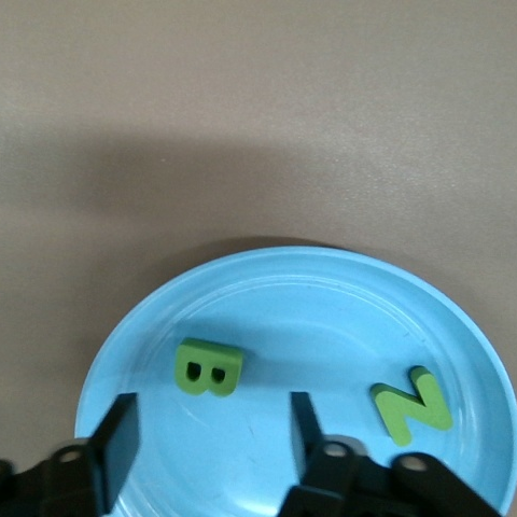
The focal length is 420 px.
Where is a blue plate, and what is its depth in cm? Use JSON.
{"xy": [330, 323], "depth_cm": 19.2}
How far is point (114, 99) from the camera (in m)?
0.181
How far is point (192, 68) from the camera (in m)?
0.177
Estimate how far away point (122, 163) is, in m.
0.186
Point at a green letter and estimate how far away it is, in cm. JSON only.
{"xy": [428, 408], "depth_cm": 19.3}
